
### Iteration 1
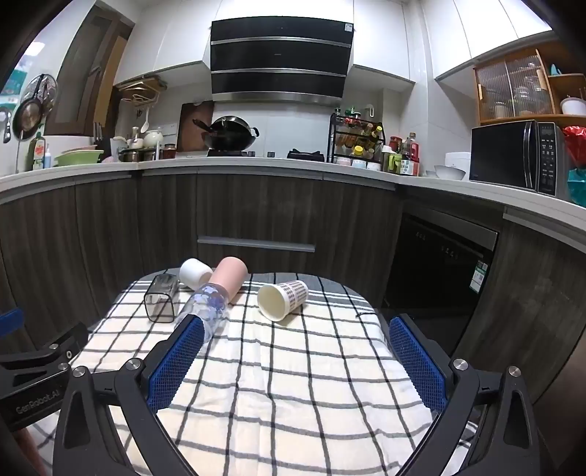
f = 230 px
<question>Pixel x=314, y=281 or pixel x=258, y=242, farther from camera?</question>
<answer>pixel x=258, y=242</answer>

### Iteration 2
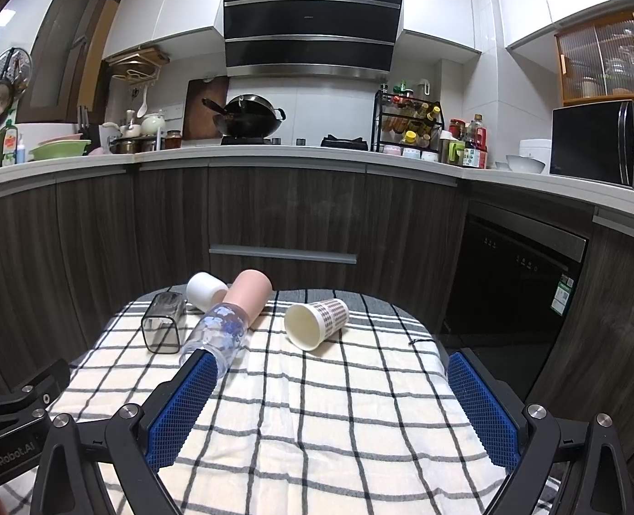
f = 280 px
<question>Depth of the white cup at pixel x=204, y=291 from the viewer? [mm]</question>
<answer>457</answer>
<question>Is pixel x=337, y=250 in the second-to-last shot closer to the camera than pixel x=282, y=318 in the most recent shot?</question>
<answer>No</answer>
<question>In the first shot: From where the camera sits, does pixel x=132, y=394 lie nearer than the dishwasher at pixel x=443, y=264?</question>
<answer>Yes</answer>

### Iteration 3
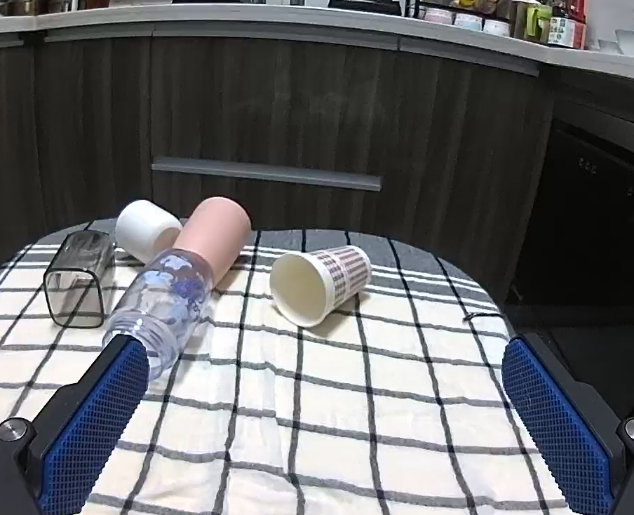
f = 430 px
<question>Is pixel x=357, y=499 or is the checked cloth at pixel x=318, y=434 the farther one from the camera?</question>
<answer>checked cloth at pixel x=318, y=434</answer>

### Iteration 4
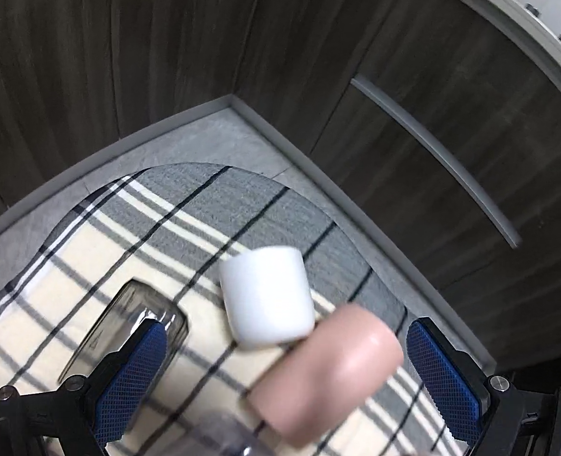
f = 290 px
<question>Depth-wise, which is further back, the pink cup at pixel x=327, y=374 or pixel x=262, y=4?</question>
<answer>pixel x=262, y=4</answer>
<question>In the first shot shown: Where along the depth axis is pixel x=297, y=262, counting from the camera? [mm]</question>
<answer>1081</answer>
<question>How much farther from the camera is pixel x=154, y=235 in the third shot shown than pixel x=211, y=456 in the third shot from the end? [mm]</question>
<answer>234</answer>

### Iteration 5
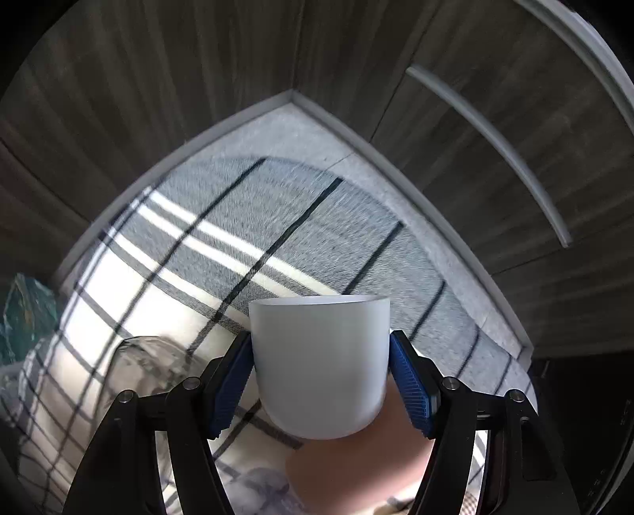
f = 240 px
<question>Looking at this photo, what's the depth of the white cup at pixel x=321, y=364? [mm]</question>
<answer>86</answer>
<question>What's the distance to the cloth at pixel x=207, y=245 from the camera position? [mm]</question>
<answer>165</answer>
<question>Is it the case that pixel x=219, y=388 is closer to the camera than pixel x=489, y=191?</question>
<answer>Yes</answer>
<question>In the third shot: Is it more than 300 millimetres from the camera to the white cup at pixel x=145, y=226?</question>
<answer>Yes</answer>

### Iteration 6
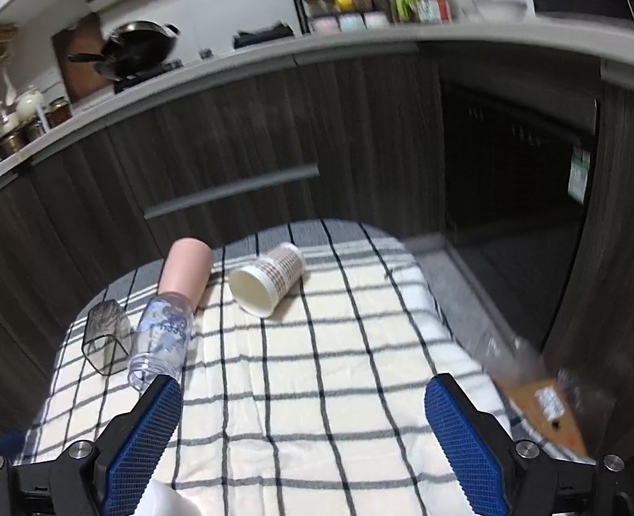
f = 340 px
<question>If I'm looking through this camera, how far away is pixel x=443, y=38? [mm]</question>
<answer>716</answer>
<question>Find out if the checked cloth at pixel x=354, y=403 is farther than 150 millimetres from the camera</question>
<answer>Yes</answer>
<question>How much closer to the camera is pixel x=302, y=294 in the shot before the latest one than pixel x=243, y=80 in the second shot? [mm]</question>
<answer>1173</answer>
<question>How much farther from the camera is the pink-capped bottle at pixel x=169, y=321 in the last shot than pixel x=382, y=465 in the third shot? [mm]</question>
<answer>96</answer>
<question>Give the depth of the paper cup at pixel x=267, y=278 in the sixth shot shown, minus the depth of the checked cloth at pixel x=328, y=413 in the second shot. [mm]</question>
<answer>117</answer>
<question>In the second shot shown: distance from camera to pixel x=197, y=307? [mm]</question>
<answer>473</answer>
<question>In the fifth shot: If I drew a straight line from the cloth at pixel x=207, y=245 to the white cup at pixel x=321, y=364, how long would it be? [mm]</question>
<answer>127</answer>
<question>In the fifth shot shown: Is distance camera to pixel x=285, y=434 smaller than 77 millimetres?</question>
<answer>No</answer>
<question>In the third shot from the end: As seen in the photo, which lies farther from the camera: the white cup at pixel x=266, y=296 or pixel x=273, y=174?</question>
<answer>pixel x=273, y=174</answer>
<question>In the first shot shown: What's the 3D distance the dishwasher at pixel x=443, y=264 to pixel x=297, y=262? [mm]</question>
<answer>658</answer>
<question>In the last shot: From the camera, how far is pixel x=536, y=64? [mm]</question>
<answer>440</answer>
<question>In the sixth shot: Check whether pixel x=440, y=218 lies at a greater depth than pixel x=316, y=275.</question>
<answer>Yes</answer>
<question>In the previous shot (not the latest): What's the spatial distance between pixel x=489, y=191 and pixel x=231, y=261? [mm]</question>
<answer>617</answer>
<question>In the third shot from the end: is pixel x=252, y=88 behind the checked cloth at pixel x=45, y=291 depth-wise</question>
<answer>Yes</answer>
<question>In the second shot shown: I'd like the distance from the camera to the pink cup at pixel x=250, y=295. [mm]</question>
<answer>450</answer>
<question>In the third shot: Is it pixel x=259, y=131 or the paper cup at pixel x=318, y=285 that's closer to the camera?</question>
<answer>paper cup at pixel x=318, y=285</answer>
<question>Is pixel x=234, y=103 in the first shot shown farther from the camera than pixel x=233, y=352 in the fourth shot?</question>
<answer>Yes</answer>
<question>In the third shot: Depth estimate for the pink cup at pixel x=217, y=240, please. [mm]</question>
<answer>440</answer>
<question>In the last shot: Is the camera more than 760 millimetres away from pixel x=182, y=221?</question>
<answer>Yes</answer>
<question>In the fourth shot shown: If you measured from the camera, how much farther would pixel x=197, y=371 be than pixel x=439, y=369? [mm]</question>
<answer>126</answer>
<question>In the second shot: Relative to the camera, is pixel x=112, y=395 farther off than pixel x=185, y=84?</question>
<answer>No</answer>
